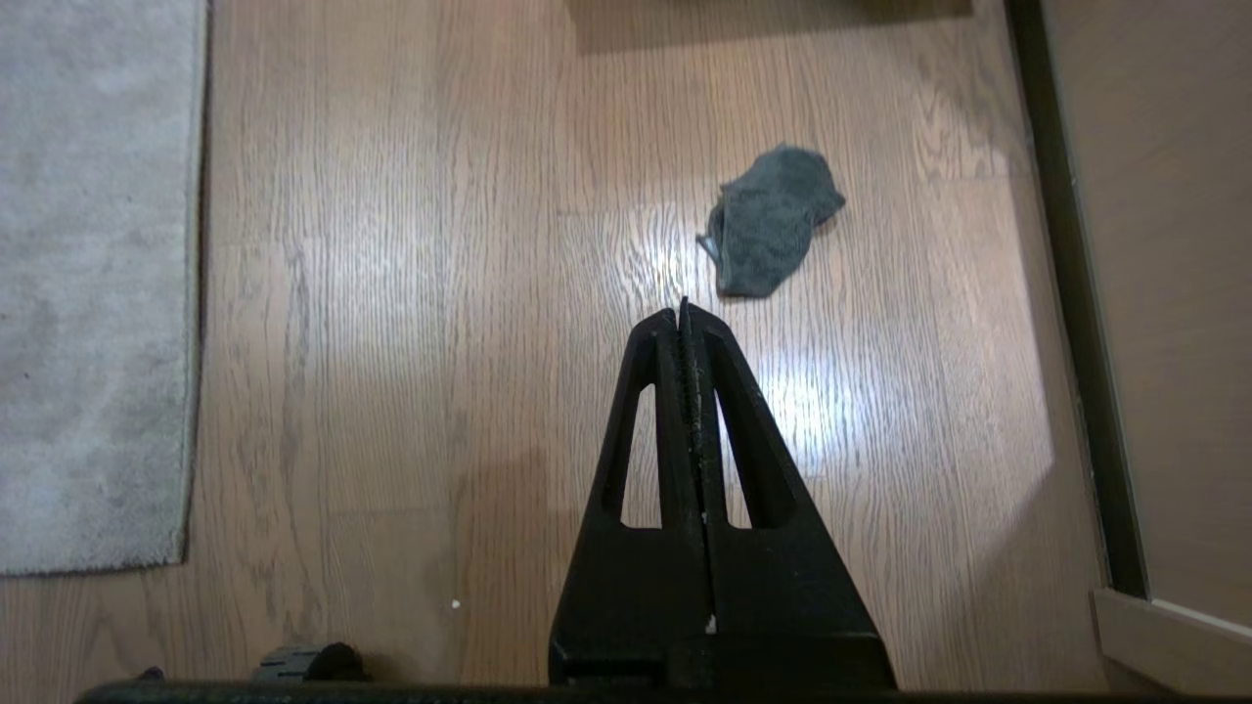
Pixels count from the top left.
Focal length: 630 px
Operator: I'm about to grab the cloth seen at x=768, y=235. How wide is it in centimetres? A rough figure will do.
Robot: 11 cm
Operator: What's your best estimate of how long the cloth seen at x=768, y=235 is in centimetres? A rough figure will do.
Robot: 16 cm
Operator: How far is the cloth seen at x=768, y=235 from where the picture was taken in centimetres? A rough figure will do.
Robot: 61 cm
